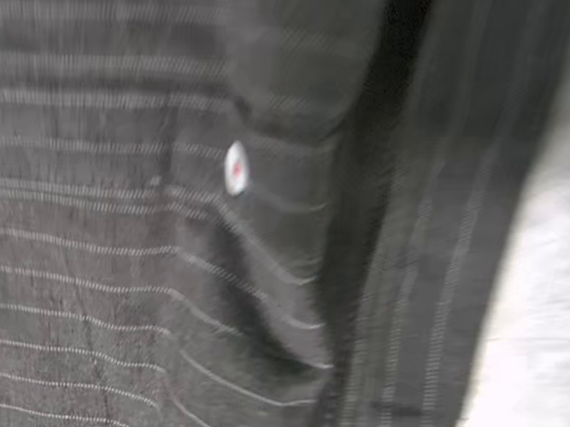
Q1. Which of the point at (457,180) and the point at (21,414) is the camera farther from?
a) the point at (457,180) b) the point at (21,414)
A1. b) the point at (21,414)

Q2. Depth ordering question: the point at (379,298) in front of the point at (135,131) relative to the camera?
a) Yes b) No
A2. b) No

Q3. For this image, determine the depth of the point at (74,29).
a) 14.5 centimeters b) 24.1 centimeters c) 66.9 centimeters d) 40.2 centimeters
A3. a) 14.5 centimeters

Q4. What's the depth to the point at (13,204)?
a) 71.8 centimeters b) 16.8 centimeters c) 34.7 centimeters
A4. b) 16.8 centimeters

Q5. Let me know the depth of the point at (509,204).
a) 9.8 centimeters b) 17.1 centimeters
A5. b) 17.1 centimeters

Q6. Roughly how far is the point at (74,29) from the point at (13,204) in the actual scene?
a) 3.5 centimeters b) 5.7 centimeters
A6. b) 5.7 centimeters

